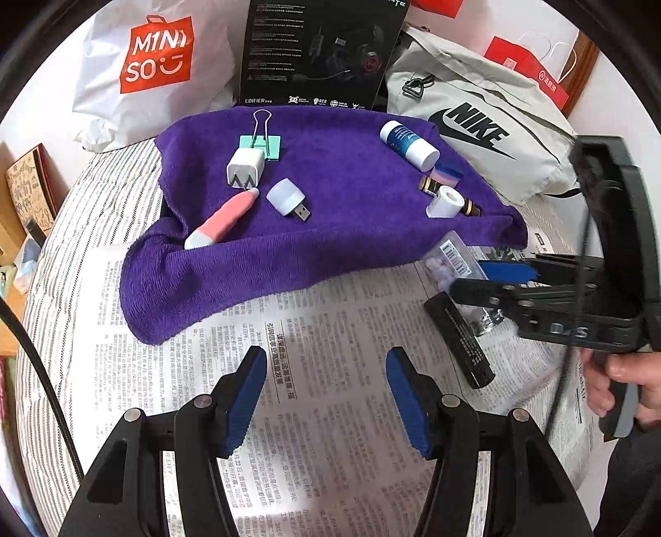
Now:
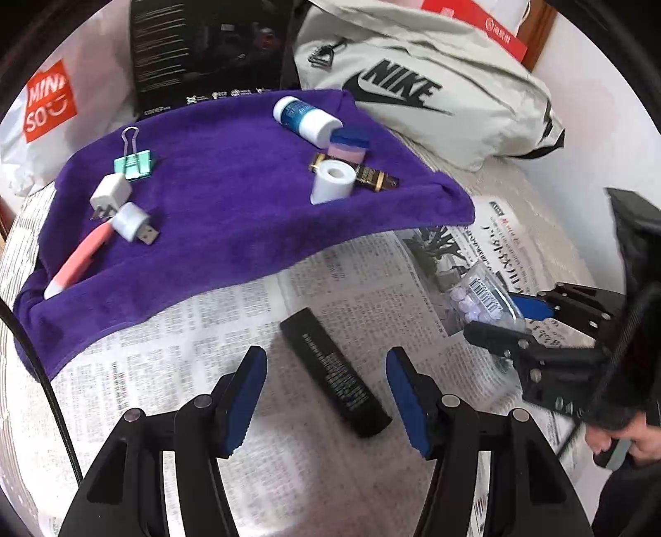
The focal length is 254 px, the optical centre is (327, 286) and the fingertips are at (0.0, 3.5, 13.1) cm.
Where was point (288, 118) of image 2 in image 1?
[397, 140]
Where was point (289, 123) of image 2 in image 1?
[397, 145]
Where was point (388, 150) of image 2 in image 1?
[472, 183]
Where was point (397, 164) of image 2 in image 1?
[479, 195]
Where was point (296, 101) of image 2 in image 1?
[402, 127]
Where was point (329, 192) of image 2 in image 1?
[443, 210]
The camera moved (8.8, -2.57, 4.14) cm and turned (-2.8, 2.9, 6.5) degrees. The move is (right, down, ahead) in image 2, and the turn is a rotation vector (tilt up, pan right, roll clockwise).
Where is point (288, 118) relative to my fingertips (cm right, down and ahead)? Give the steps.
Match in image 1: (397, 140)
Lens distortion: too large to triangulate
Depth: about 21.4 cm
Right of the camera: about -3.9 cm
Down from the camera: about -17.1 cm
Offset = (right, down, depth) - fingertips = (-3.9, -17.1, 21.4) - (0.0, 3.5, 13.1) = (-3.9, -20.6, 8.3) cm
Between the fingers? no
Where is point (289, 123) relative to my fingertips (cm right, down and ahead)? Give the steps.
Match in image 1: (397, 145)
Lens distortion: too large to triangulate
Depth: about 21.7 cm
Right of the camera: about -3.8 cm
Down from the camera: about -16.5 cm
Offset = (right, down, depth) - fingertips = (-3.8, -16.5, 21.7) - (0.0, 3.5, 13.1) = (-3.8, -20.0, 8.6) cm
Between the fingers? no
